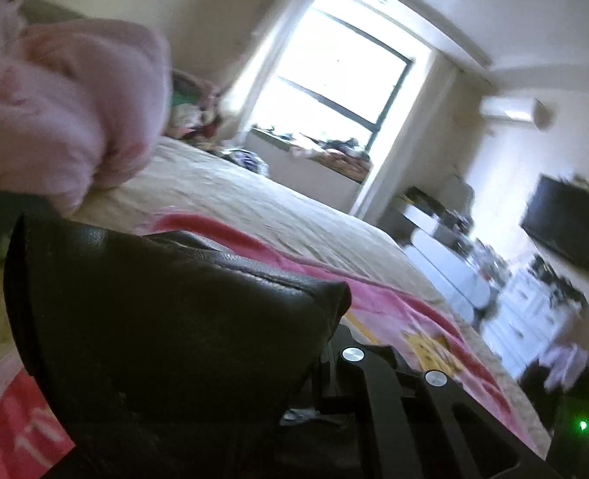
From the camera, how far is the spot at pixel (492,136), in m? 2.18 metres or so.
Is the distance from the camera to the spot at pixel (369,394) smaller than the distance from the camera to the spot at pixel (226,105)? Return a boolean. true
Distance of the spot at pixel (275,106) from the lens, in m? About 2.87 metres from the camera.
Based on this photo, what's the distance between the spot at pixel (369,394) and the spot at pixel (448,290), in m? roughly 2.09 metres
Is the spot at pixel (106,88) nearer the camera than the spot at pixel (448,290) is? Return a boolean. true
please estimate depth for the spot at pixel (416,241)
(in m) About 2.39 metres from the camera.
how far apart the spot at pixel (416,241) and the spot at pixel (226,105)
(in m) Just about 2.26 metres.
